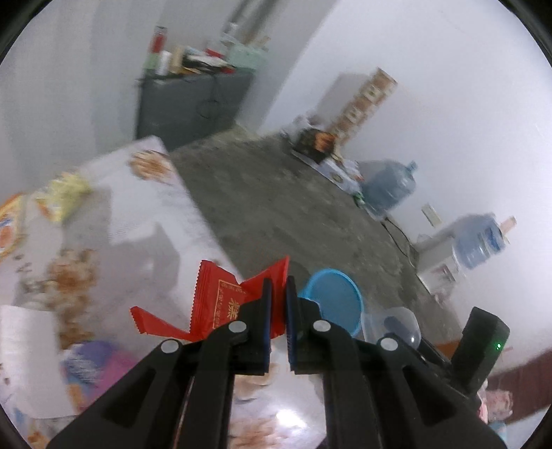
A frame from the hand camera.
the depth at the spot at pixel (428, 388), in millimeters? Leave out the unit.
39

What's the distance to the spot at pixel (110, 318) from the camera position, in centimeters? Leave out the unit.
19.0

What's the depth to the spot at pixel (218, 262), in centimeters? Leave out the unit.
30.6

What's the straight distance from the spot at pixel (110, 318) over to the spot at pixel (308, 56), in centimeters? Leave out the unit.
129.7

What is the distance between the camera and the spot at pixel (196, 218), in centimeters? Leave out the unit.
33.6

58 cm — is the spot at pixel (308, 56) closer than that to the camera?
No.

